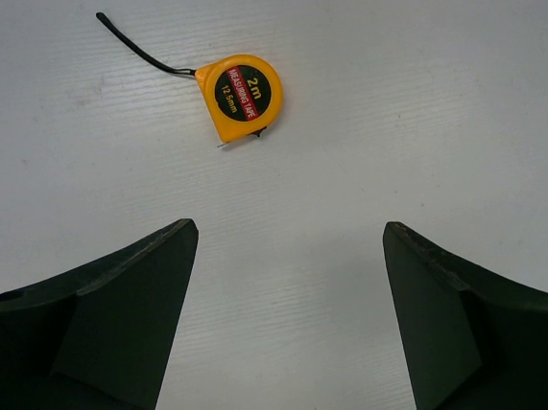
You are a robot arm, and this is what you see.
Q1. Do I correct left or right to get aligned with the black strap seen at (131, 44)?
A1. left

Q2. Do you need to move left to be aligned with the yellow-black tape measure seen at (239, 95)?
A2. yep

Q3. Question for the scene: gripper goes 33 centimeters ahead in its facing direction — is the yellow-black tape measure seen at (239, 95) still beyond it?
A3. nope

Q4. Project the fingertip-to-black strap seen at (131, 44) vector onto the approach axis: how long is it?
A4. Estimated 17.1 centimeters.

